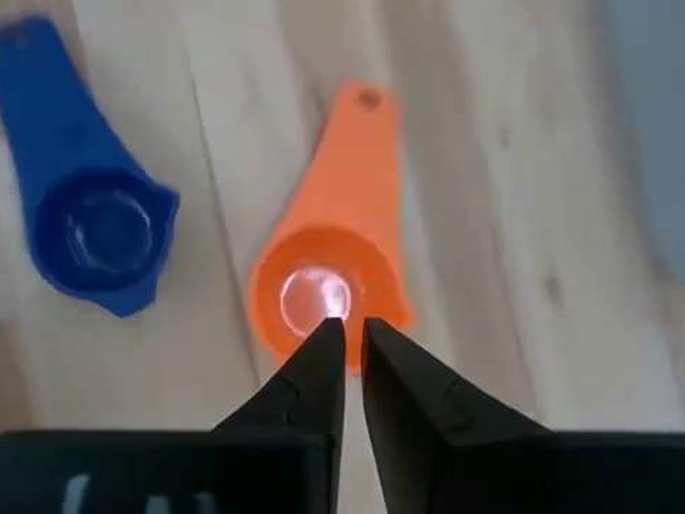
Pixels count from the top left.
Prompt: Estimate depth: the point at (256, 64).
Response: 21.1 cm

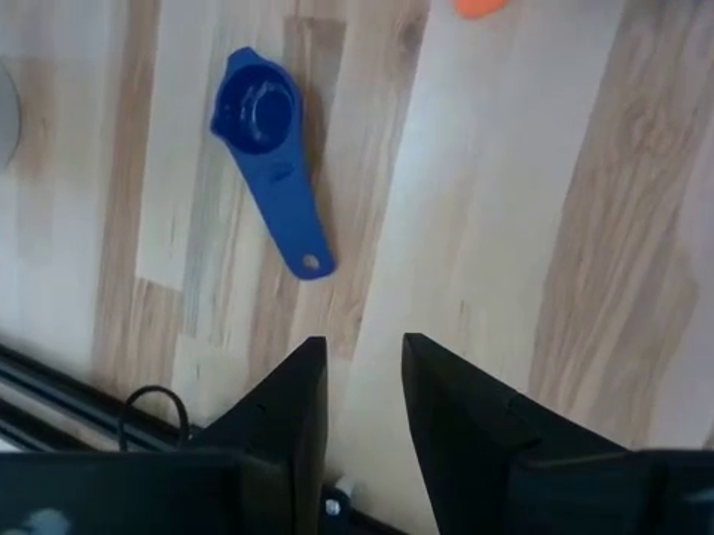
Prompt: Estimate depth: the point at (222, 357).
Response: 32.5 cm

